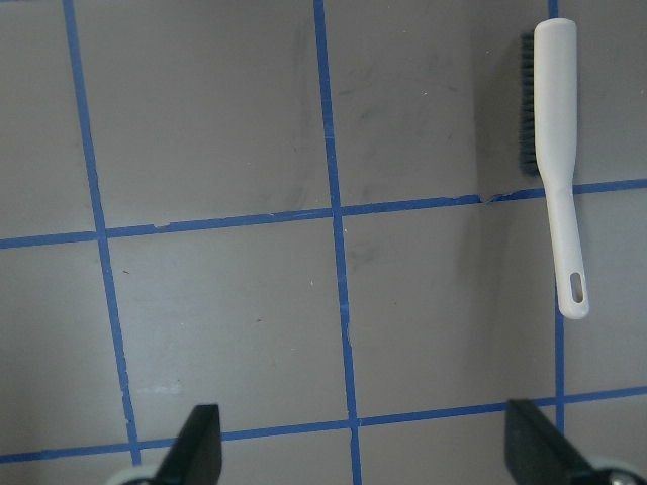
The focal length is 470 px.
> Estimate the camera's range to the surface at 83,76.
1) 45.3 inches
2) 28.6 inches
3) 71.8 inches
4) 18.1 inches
4
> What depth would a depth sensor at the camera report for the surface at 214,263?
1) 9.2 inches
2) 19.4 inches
2
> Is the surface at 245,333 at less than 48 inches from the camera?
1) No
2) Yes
2
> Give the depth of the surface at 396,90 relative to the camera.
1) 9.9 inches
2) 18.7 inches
2
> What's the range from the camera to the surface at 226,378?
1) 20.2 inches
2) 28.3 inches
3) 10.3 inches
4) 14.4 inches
1
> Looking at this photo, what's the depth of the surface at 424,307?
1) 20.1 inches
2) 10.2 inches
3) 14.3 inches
1
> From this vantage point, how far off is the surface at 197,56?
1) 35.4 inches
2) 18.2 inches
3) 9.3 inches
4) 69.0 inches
2
